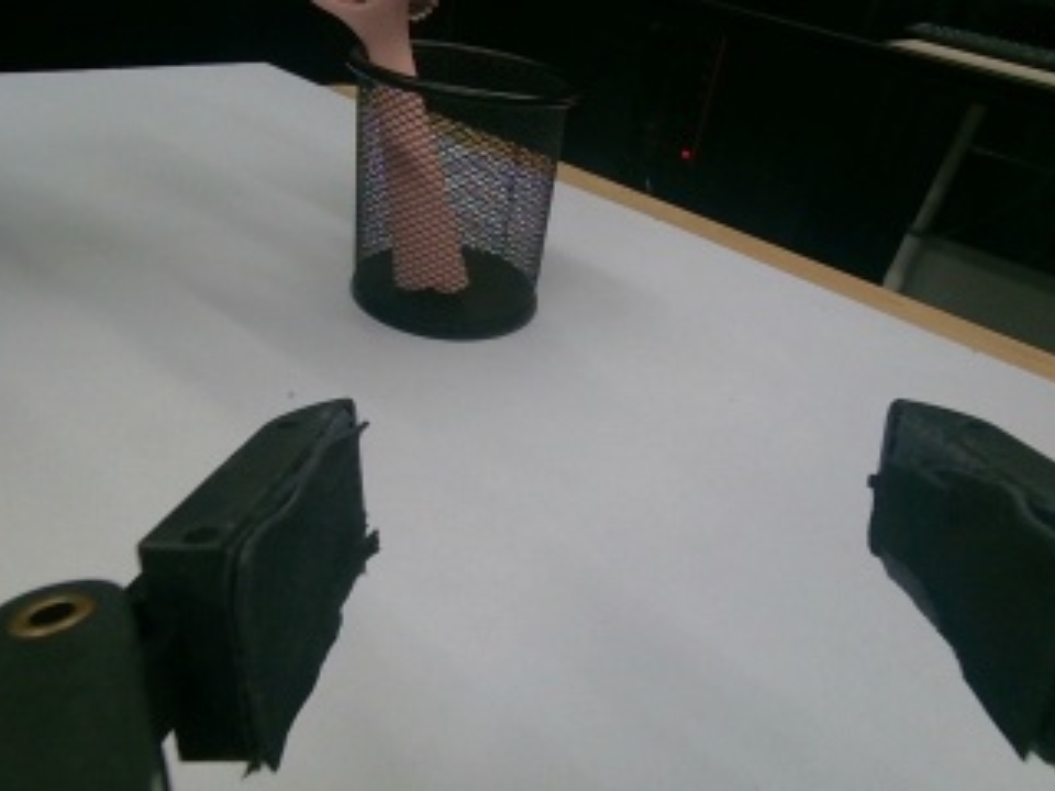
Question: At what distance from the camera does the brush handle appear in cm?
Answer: I'd estimate 26.5 centimeters.

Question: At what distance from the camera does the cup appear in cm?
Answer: I'd estimate 26.7 centimeters.

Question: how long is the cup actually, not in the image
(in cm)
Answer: 12.1 centimeters or so.

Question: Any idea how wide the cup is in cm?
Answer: Approximately 7.6 centimeters.

